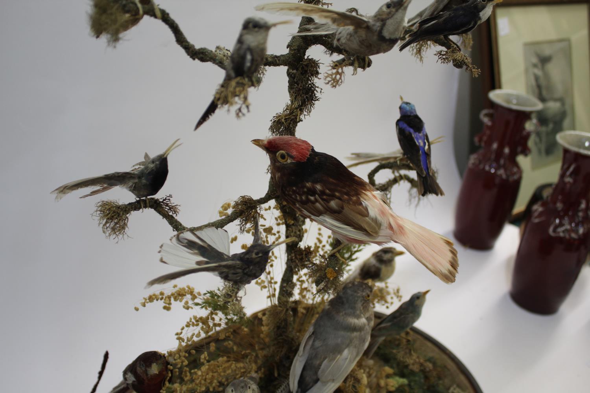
Which one is closer to the lens, the maroon ceramic vase at [494, 170] or the taxidermy bird at [349, 203], in this image?
[a] the maroon ceramic vase
[b] the taxidermy bird
b

what depth is the grey hummingbird at [215, 256] at
[a] 2.25 m
[b] 4.57 m
[c] 0.54 m
[d] 1.11 m
c

Guess how far the dark blue bird at [416, 148] is from the lens.
[a] 0.58 m
[b] 0.92 m
[c] 0.23 m
[d] 0.37 m
a

Is the surface at [562, 64] nearer than 2 m to the camera or not?
[a] No
[b] Yes
b

Distance from the surface at [561, 122] to the maroon ceramic vase at [494, 170]?
[a] 0.37 m
[b] 0.18 m
a

depth of the surface at [249, 69]
[a] 0.31 m
[b] 0.46 m
[c] 0.21 m
b

Along the viewing direction, how far away is the surface at [561, 122]?
[a] 0.71 m
[b] 1.26 m
[c] 2.24 m
[d] 0.40 m
b

What's the distance from my viewpoint to the surface at [583, 4]?
[a] 0.27 m
[b] 0.75 m
[c] 0.45 m
[d] 1.25 m
d

